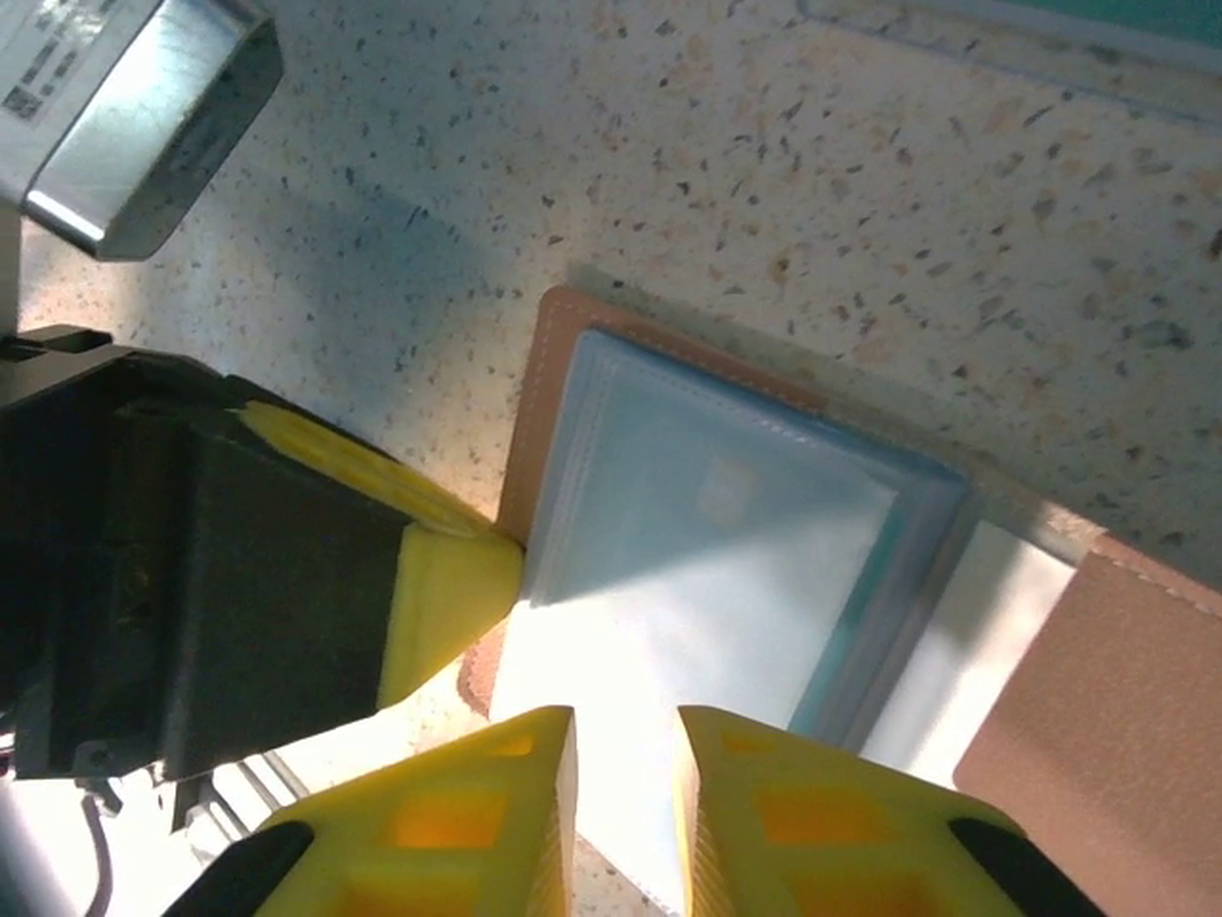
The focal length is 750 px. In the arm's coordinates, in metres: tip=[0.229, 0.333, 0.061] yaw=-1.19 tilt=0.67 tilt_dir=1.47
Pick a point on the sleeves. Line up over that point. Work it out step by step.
Sleeves: pixel (728, 554)
Spot straight below the gripper: (749, 648)
Error right in the picture ~ -0.004 m
Error up in the picture ~ 0.014 m
Picture right, in the arm's axes = (cos(yaw), sin(yaw)) = (cos(-1.19), sin(-1.19)) = (0.372, -0.928)
Picture up, in the arm's axes = (-sin(yaw), cos(yaw)) = (0.928, 0.372)
Move = error right * picture right + error up * picture up = -0.004 * (0.372, -0.928) + 0.014 * (0.928, 0.372) = (0.012, 0.009) m
New position = tip + move = (0.229, 0.333) + (0.012, 0.009) = (0.241, 0.342) m
Distance to move = sqrt(0.012**2 + 0.009**2) = 0.015 m
Already lined up (within 0.02 m)? 0.015 < 0.02, so yes
